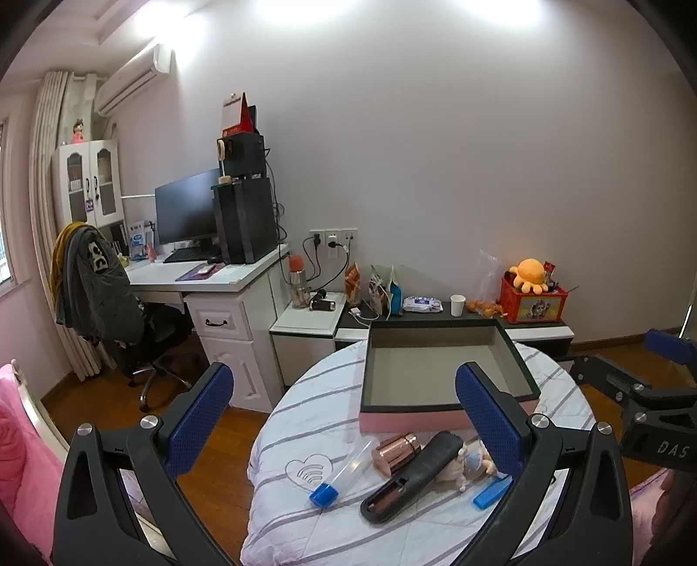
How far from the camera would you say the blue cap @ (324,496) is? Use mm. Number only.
243
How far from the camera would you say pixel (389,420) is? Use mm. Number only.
340
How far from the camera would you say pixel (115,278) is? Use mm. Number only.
830
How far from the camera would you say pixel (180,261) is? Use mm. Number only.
1298
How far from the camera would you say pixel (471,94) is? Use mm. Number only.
930
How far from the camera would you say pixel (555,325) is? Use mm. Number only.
999
